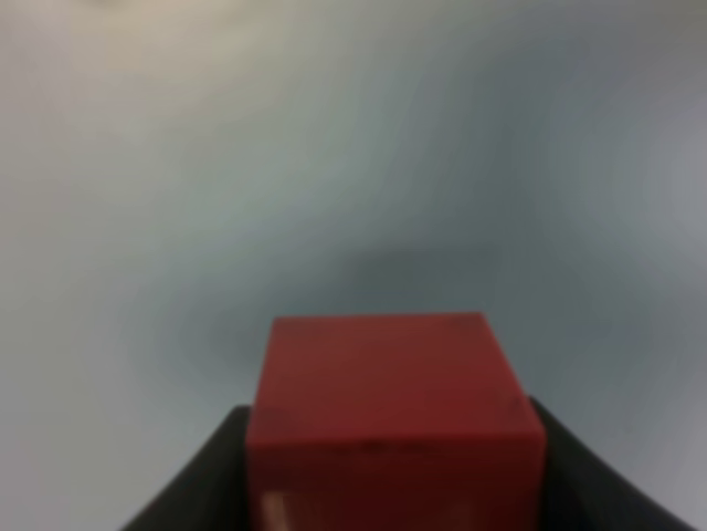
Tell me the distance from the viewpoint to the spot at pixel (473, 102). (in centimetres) It's 18.0 centimetres away.
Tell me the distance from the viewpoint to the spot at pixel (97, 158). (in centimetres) It's 17.9 centimetres away.
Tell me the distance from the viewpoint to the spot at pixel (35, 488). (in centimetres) It's 20.8 centimetres away.
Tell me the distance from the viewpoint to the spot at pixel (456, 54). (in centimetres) It's 17.5 centimetres away.
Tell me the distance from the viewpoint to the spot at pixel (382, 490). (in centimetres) It's 10.7 centimetres away.
